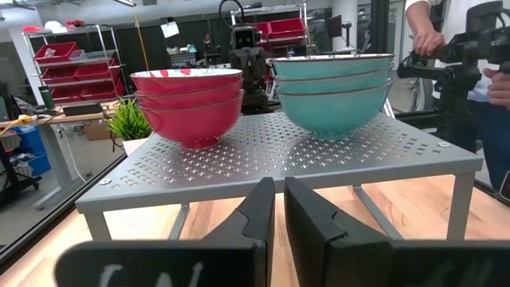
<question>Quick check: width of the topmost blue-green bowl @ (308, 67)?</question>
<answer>1.7cm</answer>
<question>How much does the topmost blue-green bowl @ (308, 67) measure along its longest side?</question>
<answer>10.1cm</answer>
